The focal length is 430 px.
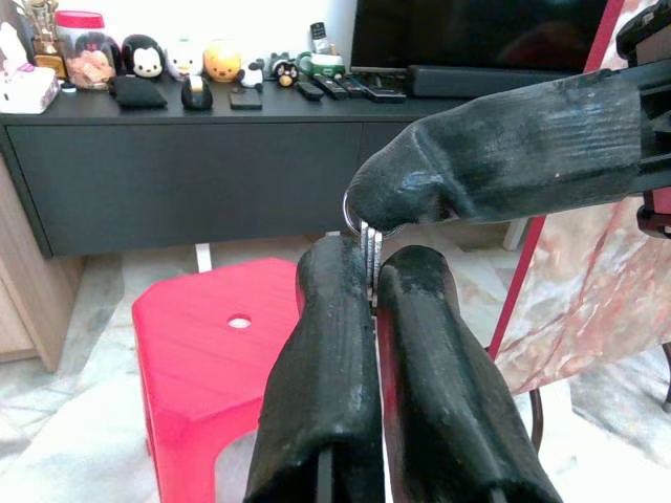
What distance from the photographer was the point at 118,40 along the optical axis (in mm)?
1163

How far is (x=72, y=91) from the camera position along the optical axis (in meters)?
0.998

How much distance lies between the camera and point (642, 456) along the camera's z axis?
997mm

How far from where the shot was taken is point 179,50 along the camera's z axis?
1135 millimetres

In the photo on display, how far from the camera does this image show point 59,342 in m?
1.059

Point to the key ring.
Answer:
(350,212)

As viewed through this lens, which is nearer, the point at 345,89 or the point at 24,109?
the point at 24,109

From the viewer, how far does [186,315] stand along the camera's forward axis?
2.016 feet

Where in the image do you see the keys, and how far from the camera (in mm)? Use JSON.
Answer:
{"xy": [370, 256], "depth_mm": 97}

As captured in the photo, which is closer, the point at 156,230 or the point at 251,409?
the point at 251,409

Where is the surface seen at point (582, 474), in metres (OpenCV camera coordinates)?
(0.546, 0.500, 0.943)

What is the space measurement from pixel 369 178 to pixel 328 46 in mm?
1377

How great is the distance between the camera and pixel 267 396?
67 millimetres

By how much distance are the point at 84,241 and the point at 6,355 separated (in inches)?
12.00

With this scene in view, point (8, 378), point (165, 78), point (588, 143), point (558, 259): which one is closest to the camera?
point (588, 143)

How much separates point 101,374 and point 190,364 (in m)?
0.644

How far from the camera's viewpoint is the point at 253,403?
0.514m

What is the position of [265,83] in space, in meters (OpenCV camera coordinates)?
(-0.214, -0.492, 1.238)

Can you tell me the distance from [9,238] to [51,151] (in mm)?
199
